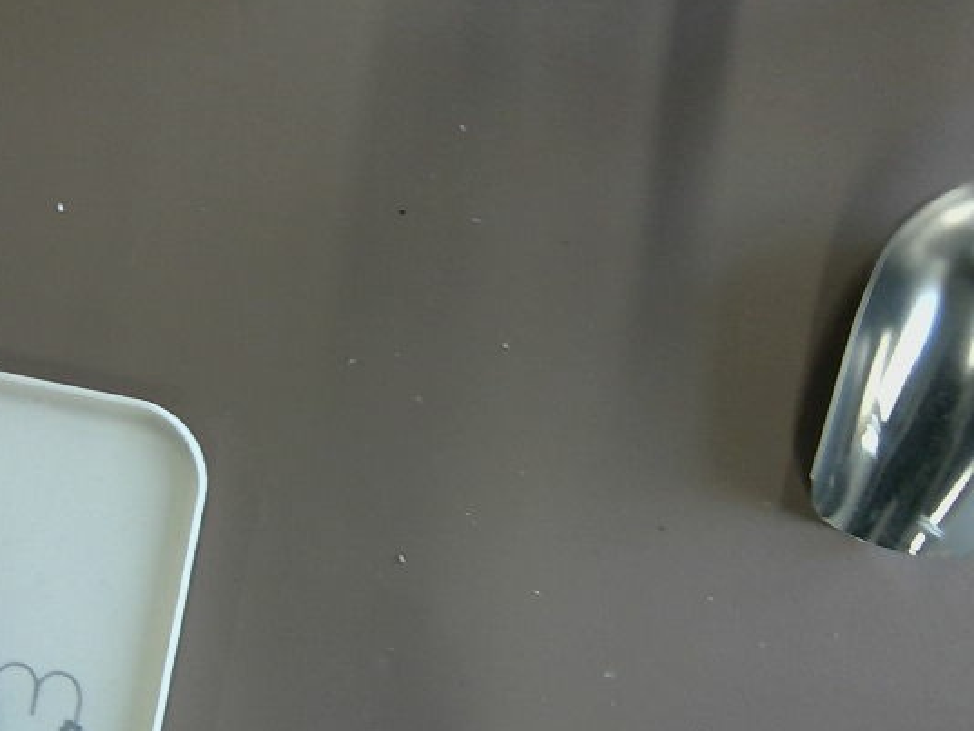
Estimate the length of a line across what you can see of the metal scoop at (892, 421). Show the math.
Physical size ≈ 11.8 cm
Opposite edges: (892, 240), (892, 546)
Size in the image = 546 - 240 = 306 px
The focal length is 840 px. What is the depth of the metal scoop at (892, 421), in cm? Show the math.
Distance from the camera = focal length · physical size / size in the image = 840 · 11.8 / 306 = 32.4 cm
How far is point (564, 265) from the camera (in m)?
0.349
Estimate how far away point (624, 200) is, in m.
0.348
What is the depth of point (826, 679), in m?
0.337
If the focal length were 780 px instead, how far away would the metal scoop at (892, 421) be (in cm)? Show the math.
Distance from the camera = focal length · physical size / size in the image = 780 · 11.8 / 306 = 30.1 cm
